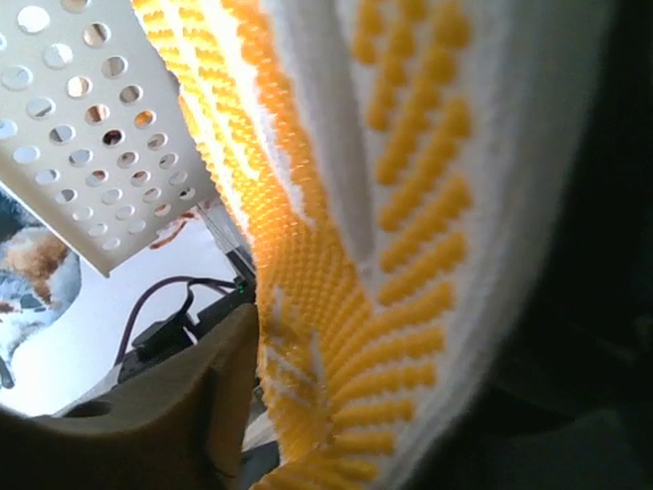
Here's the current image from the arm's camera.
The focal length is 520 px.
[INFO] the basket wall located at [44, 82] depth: 185 millimetres.
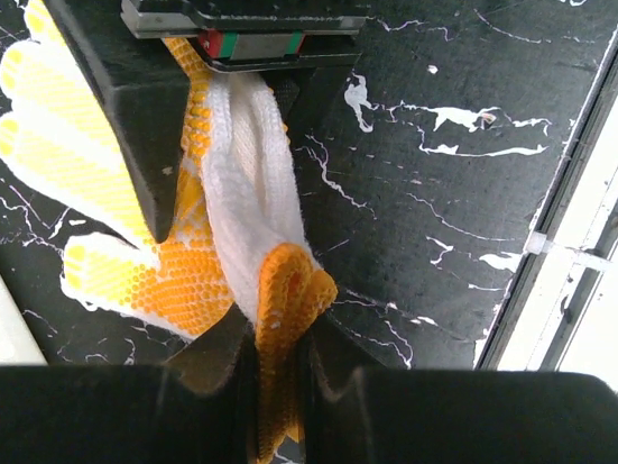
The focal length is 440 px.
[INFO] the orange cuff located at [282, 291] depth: 102 millimetres.
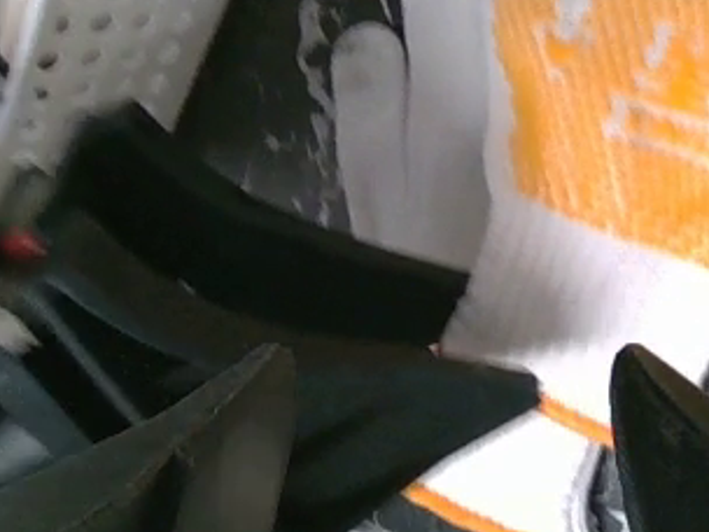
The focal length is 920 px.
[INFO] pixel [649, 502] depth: 117 millimetres.
